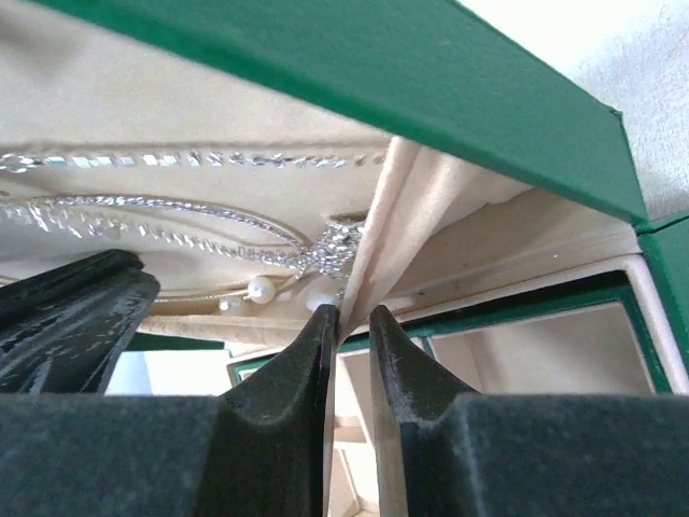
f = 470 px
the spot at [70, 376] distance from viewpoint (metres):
0.143
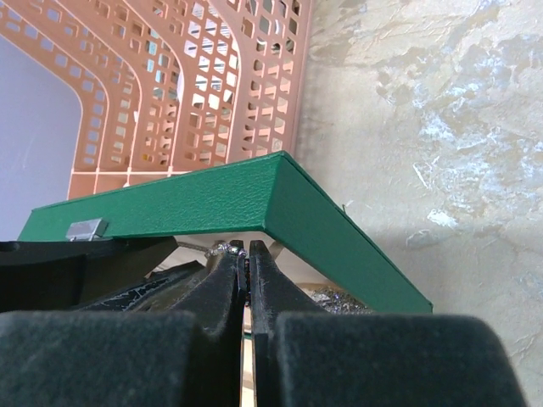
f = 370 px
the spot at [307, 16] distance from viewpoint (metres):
0.386
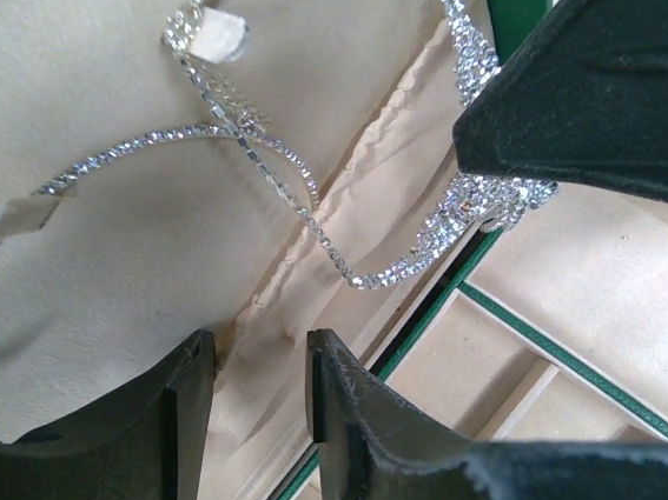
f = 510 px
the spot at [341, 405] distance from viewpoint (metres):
0.092
